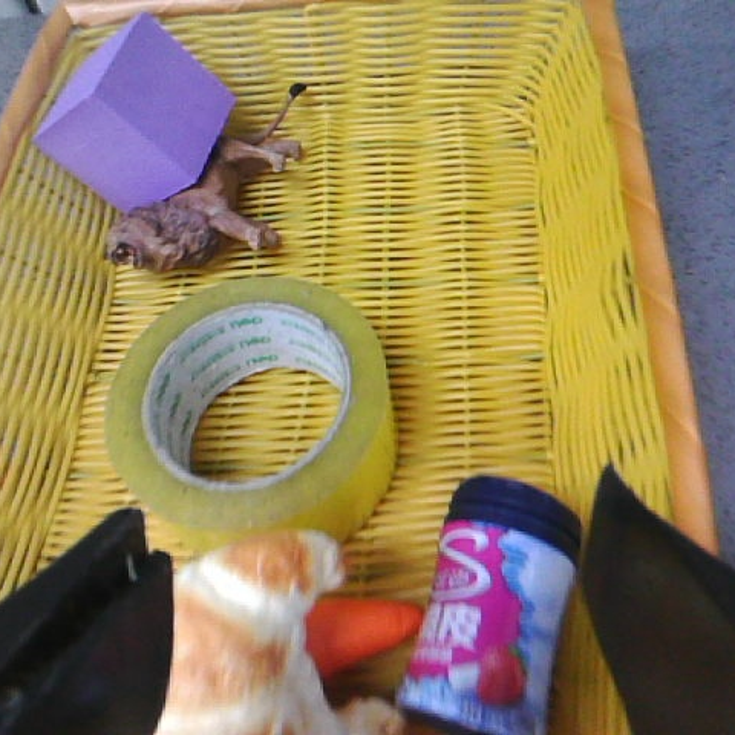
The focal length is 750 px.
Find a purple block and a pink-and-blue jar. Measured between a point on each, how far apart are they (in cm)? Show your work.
Purple block: at (135, 109), depth ~ 33.8 cm
Pink-and-blue jar: at (499, 613), depth ~ 24.0 cm
Difference across the image ~ 23.9 cm
Depth difference = 33.8 - 24.0 = 9.8 cm
Total distance = sqrt(difference across the image**2 + depth difference**2) = sqrt(23.9**2 + 9.8**2) = 25.8 cm
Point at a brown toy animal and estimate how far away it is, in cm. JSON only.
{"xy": [193, 224], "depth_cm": 35.3}
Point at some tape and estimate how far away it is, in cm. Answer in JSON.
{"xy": [254, 406], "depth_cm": 34.5}
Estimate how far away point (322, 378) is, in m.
0.346
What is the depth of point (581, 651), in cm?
26.0
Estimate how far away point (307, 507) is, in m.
0.256
